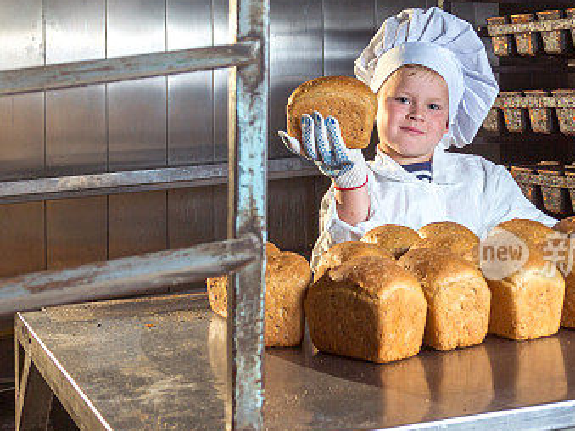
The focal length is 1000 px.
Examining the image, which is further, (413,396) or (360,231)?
(360,231)

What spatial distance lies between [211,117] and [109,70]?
538cm

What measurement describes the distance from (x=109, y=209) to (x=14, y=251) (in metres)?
0.65

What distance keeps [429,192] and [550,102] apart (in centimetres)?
133

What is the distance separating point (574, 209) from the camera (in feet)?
12.3

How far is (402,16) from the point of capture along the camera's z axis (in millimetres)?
2912

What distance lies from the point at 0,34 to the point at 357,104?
400 cm

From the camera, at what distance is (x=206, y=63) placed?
3.59ft

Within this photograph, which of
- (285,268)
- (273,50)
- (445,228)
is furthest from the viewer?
(273,50)

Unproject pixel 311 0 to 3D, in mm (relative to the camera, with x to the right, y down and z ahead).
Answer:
(146, -1403, 6651)

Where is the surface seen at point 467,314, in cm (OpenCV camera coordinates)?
(32, 18, 183)

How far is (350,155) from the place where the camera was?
2.16 meters

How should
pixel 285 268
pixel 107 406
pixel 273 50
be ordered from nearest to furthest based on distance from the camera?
pixel 107 406 → pixel 285 268 → pixel 273 50

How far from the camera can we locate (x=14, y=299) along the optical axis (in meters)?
0.98

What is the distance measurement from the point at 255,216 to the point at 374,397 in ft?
1.55

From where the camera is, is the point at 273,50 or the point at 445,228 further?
the point at 273,50

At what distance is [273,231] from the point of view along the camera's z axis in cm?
670

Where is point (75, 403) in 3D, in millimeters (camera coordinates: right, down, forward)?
(-341, 302, 1571)

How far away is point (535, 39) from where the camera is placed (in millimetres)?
3933

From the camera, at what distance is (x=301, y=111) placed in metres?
2.44

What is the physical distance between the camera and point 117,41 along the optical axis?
20.2 feet

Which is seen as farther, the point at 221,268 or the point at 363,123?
the point at 363,123

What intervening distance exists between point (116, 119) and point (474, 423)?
197 inches
